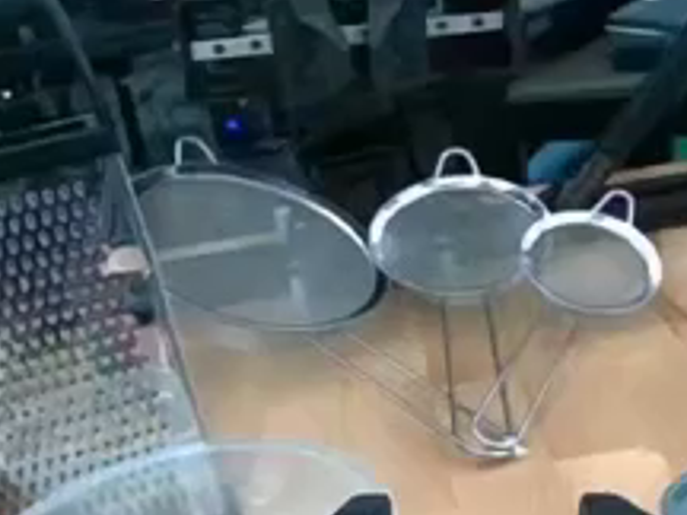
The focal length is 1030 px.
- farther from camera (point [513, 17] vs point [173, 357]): point [513, 17]
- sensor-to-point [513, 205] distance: 0.68 metres
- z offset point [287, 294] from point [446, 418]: 0.16 metres
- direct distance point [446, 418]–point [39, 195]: 0.23 metres
